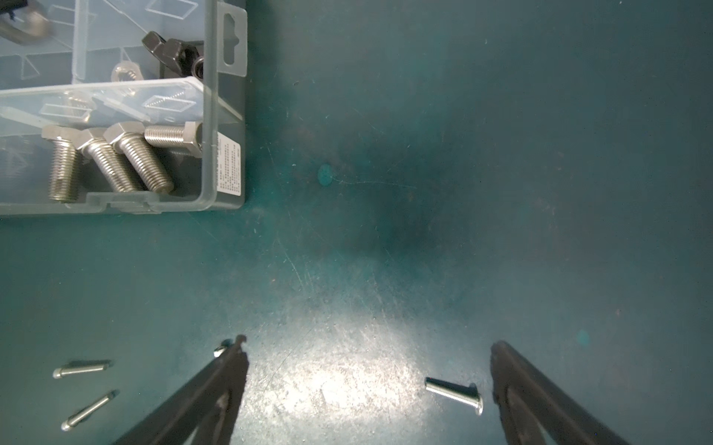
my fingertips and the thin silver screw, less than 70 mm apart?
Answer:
no
